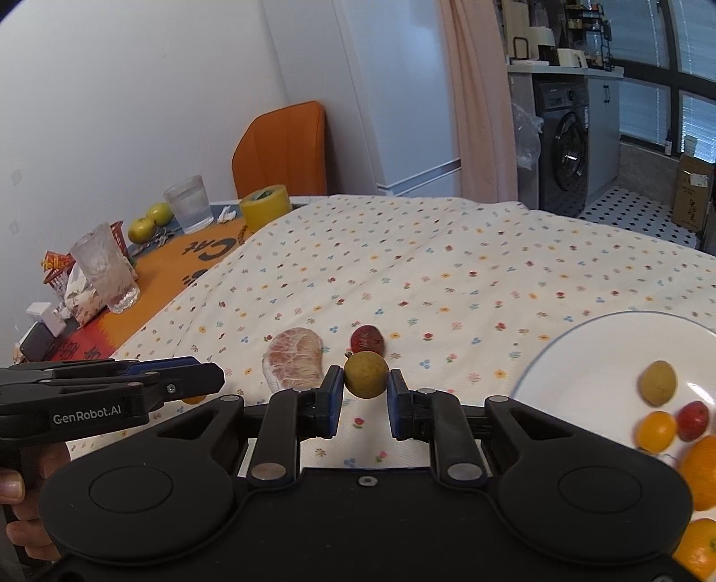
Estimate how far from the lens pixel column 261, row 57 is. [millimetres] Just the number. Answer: 1016
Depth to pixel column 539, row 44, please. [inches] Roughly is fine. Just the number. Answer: 50
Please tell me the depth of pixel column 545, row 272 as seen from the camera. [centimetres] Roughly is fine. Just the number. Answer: 28
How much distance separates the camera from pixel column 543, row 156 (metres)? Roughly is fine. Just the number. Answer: 1.29
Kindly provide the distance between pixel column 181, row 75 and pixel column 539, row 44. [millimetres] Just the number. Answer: 1782
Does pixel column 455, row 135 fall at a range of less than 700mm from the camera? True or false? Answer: false
